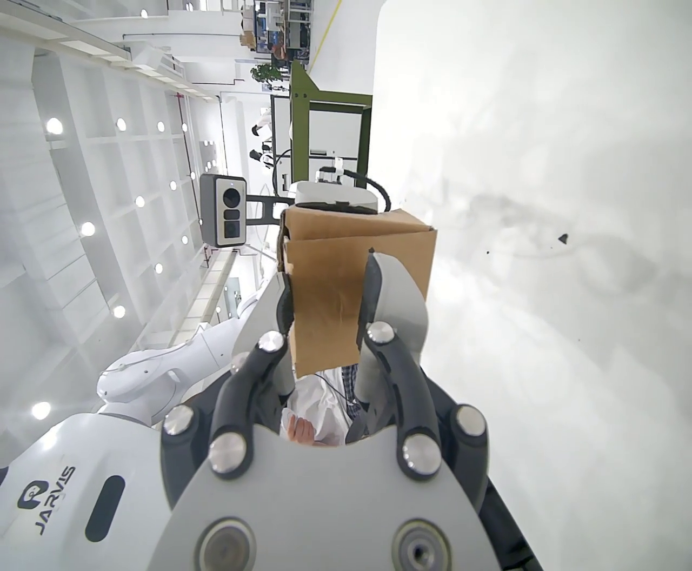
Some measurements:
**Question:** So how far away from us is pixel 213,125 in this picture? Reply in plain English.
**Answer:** In camera coordinates, pixel 213,125 has a depth of 596.6 centimetres.

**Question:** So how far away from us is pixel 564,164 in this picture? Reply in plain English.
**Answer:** In camera coordinates, pixel 564,164 has a depth of 18.2 centimetres.

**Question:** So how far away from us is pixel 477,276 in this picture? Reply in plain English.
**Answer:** In camera coordinates, pixel 477,276 has a depth of 28.9 centimetres.

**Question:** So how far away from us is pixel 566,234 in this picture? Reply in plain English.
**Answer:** In camera coordinates, pixel 566,234 has a depth of 18.7 centimetres.

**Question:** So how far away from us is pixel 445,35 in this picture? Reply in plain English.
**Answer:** In camera coordinates, pixel 445,35 has a depth of 29.3 centimetres.

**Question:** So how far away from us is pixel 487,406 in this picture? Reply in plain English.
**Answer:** In camera coordinates, pixel 487,406 has a depth of 28.3 centimetres.

